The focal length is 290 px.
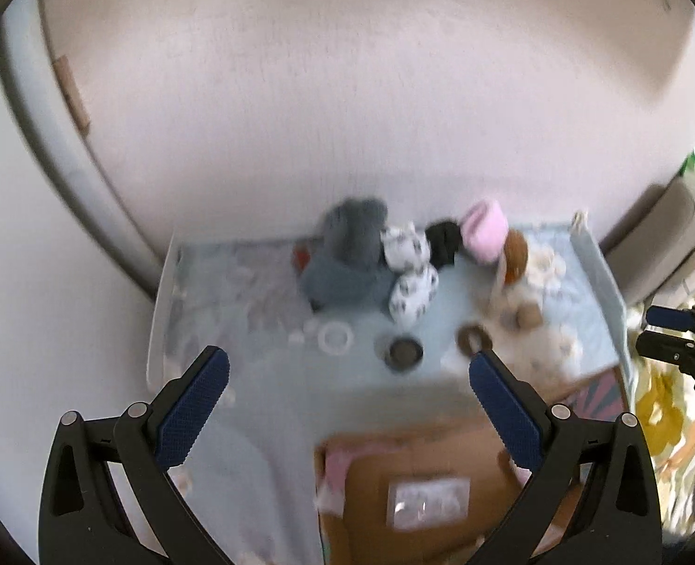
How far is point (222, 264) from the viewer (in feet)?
1.09

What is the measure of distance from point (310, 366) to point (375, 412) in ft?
0.27

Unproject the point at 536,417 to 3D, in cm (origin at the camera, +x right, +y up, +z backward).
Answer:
(5.3, -3.7, -6.1)

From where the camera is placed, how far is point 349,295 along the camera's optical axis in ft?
1.03

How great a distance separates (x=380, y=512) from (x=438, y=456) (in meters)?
0.08

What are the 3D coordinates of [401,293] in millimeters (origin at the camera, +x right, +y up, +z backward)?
(60, -12, -319)

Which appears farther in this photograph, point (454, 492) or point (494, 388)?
point (454, 492)

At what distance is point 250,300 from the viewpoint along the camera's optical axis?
1.036 ft

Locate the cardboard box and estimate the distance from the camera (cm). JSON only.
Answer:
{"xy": [363, 509], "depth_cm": 20.8}

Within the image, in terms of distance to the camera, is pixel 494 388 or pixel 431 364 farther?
pixel 431 364

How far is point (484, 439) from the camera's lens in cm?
25.8

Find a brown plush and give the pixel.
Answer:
(514, 258)

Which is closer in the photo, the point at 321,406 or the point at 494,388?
the point at 494,388

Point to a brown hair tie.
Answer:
(475, 341)

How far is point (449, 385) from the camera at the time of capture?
29.2 cm

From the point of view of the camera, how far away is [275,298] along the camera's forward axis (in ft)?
1.06

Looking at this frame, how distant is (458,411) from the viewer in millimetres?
277

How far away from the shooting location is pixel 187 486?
19.5 cm

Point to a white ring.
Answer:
(334, 339)

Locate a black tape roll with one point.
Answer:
(401, 354)

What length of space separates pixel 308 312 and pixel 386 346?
3.72 inches

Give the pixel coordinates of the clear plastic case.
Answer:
(427, 502)

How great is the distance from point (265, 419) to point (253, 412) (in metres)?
0.01
